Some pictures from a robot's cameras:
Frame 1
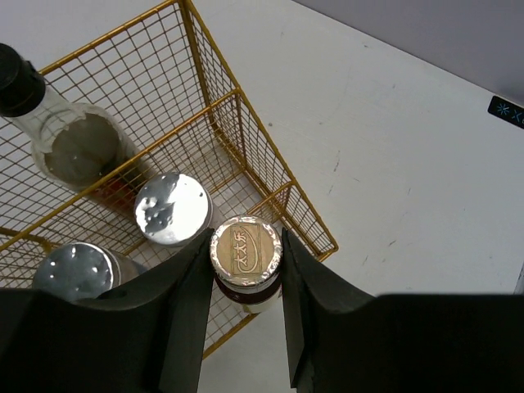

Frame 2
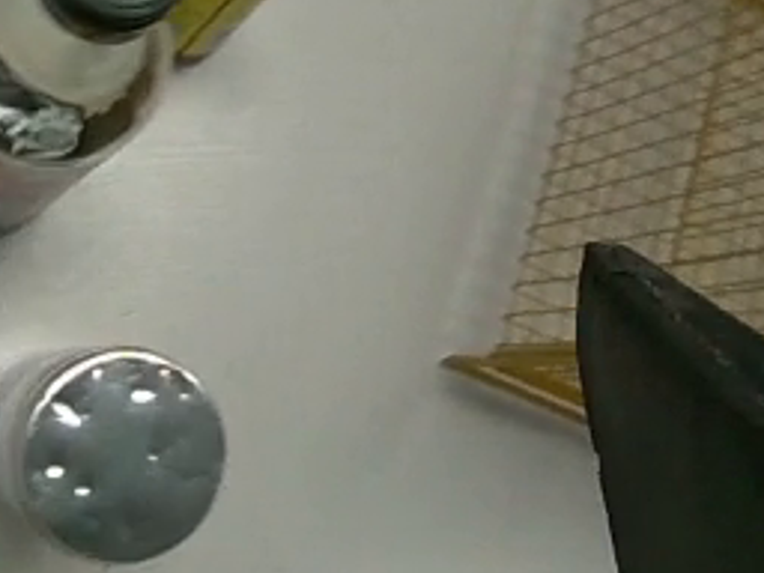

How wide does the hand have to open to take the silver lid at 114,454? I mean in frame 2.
Around 0.054 m, I'd say.

